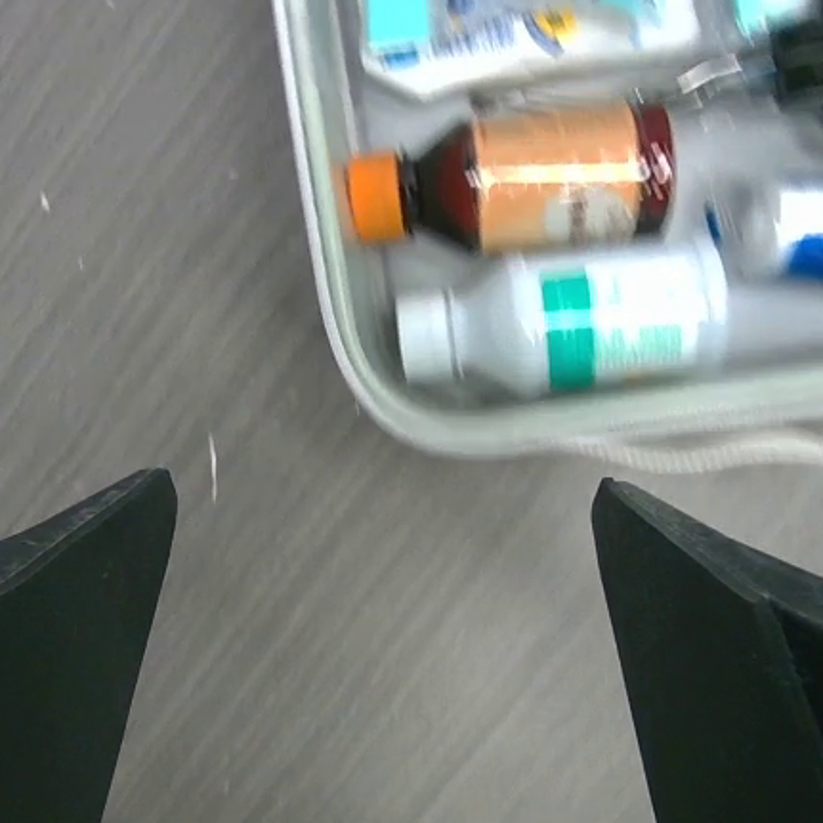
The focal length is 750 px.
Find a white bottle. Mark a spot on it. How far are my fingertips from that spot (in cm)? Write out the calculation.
Where the fingertips would meet: at (380, 489), depth ≈ 14.9 cm
White bottle: at (568, 323), depth ≈ 22.4 cm
Forward = object depth − fingertip depth = 22.4 − 14.9 = 7.5 cm
Right of the fingertips ≈ 5.5 cm
Down from the fingertips ≈ -4.1 cm
Straight-line distance = √(forward² + right² + down²) = √(7.5² + 5.5² + (-4.1)²) = 10.2 cm
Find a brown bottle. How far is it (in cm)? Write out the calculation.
Location: (571, 176)
Opposite edges: (505, 118), (520, 250)
Span in the image = √((520 − 505)² + (250 − 118)²) = 133 px
Actual span ≈ 4.0 cm
Depth = focal length × actual span / span in the image = 750 × 4.0 / 133 = 22.6 cm
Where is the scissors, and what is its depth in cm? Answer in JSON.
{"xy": [818, 58], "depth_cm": 23.1}
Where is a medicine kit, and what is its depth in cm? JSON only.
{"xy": [661, 249], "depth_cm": 23.1}
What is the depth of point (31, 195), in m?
0.291
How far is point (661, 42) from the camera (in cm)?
24.8
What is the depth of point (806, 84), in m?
0.233
